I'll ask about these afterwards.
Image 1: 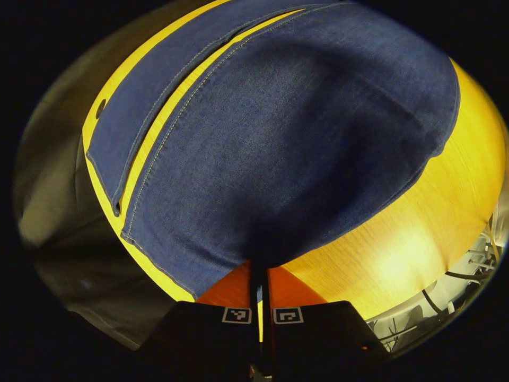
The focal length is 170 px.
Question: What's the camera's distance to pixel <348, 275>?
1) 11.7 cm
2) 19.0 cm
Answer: 1

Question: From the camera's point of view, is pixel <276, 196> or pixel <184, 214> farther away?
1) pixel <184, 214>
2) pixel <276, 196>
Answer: 1

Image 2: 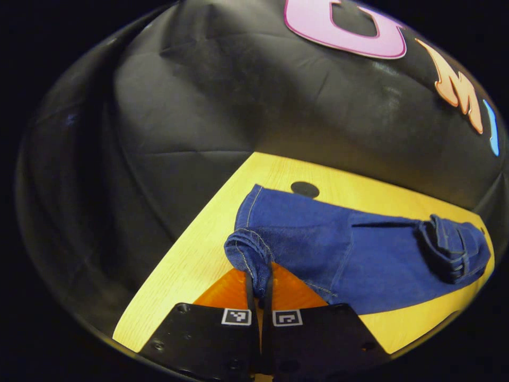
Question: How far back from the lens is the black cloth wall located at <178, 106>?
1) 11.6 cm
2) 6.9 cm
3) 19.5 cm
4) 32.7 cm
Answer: 4

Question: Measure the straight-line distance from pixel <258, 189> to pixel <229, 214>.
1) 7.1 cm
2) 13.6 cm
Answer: 1

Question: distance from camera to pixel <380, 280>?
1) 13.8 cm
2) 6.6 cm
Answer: 1

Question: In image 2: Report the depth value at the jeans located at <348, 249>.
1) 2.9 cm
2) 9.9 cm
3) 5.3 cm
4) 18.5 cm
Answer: 4

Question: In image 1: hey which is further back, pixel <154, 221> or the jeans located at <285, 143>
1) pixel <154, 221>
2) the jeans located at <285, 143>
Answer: 1

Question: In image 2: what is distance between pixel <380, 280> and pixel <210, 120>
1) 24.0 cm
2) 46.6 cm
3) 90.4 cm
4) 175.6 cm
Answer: 2

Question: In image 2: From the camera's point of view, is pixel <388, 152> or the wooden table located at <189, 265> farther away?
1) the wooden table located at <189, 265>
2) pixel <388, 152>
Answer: 2

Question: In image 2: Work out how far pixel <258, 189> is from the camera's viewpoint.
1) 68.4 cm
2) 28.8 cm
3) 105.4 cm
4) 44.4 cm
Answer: 2

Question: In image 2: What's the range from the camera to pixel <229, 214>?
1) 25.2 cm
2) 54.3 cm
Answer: 1

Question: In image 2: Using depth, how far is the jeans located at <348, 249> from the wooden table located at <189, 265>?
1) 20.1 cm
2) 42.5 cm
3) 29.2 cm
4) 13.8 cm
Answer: 1

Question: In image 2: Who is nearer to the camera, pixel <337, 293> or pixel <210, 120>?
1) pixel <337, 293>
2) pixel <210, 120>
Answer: 1

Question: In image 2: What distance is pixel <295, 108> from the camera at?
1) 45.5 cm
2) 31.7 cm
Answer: 2

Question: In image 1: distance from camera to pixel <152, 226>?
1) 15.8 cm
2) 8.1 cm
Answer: 1

